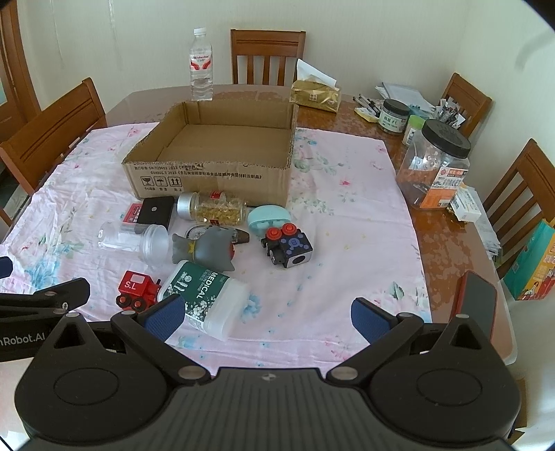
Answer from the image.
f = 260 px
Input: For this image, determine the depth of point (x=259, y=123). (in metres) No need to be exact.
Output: The depth is 0.52 metres.
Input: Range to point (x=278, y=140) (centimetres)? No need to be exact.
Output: Depth: 49 centimetres.
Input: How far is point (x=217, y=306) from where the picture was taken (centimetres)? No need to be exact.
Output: Somewhere near 25 centimetres.
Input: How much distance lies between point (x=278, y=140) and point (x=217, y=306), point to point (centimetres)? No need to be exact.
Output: It comes to 37 centimetres.
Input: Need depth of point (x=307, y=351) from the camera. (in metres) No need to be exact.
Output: That's 0.26 metres.
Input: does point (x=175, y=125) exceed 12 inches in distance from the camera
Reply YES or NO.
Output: YES
